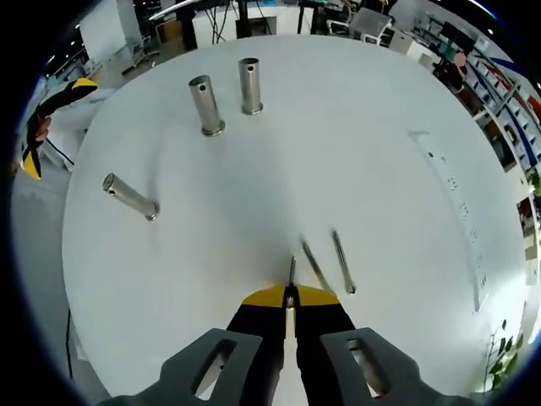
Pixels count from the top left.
Operator: For the point at (162,80) and the point at (383,292), how much farther from the camera is the first in centimeters?
Robot: 10.4 cm
Operator: In this picture, how far from the camera is the point at (249,70) in centimeters?
Robot: 13.0 cm
Operator: depth of the point at (374,69)
I need it in centimeters.
Robot: 27.9 cm
Operator: Find the distance between the point at (150,273) and the camera. I need it in centimeters.
Robot: 11.9 cm
Operator: What is the distance between the camera and the point at (215,354) in centimeters?
Robot: 4.3 cm
